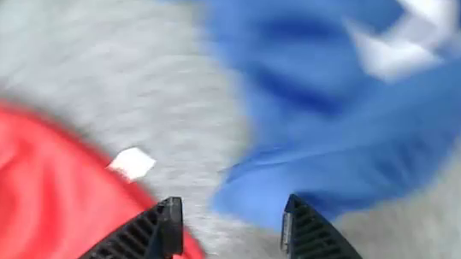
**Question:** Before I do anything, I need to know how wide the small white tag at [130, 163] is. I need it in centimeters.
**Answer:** I'd put it at 2.0 centimeters.

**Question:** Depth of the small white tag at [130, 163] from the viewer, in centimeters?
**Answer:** I'd estimate 22.1 centimeters.

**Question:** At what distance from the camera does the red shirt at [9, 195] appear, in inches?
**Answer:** Roughly 9.1 inches.

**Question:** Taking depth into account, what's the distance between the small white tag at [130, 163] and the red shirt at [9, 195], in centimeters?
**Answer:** 7.5 centimeters or so.

